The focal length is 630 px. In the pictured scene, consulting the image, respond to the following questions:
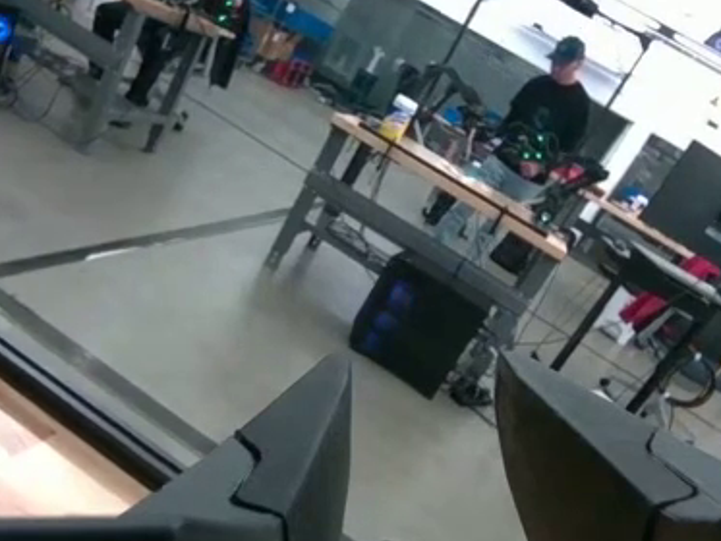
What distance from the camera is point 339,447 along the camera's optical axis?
0.085 meters

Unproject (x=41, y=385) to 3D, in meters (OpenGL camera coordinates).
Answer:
(-0.235, -0.085, -0.466)

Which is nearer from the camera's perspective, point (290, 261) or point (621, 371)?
point (290, 261)

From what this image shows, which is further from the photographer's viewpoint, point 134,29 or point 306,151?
point 306,151

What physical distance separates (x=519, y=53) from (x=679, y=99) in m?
1.111

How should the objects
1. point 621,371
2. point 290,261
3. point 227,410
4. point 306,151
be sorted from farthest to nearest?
point 306,151, point 621,371, point 290,261, point 227,410

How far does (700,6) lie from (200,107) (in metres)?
3.601

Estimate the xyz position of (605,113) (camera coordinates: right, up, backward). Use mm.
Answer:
(1620, 1036, -4104)

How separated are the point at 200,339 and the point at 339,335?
764 millimetres

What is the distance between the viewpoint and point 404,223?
283.8 centimetres

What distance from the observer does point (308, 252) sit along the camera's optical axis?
354.4 centimetres

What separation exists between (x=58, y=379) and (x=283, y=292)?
8.156ft

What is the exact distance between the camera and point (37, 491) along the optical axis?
0.399 meters

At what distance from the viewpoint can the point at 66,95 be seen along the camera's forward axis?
3565mm

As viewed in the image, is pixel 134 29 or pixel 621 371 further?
pixel 621 371

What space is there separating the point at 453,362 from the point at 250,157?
247.5cm

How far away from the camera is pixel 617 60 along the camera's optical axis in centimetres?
397.3

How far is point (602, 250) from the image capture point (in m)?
3.271

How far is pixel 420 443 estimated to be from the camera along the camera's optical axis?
245.1 cm

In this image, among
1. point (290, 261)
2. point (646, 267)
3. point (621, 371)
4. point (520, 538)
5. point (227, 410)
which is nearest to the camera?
point (227, 410)

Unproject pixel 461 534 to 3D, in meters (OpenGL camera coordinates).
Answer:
(0.336, -0.878, -2.067)

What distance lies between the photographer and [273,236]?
11.449 feet

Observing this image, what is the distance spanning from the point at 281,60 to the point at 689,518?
5163 mm
